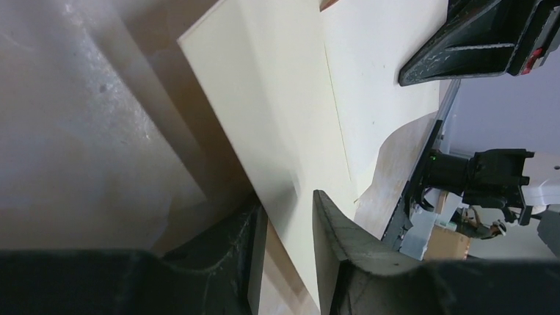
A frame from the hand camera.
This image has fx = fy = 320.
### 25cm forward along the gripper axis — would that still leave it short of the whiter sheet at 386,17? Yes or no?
No.

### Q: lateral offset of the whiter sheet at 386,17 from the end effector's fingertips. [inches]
Right 2.4in.

